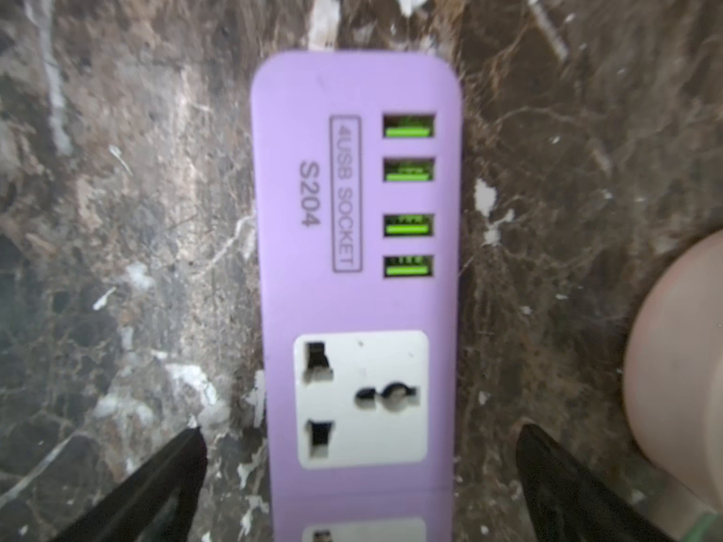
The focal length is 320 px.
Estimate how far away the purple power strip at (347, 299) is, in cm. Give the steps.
Real size ≈ 4.8 cm
Edge pixels: (261, 299), (457, 299)
Size in the image = 457 − 261 = 196 px
Distance = focal length × real size / size in the image = 320 × 4.8 / 196 = 7.8 cm
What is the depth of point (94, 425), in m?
0.108
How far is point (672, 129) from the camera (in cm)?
11.0
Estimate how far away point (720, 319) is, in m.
0.093
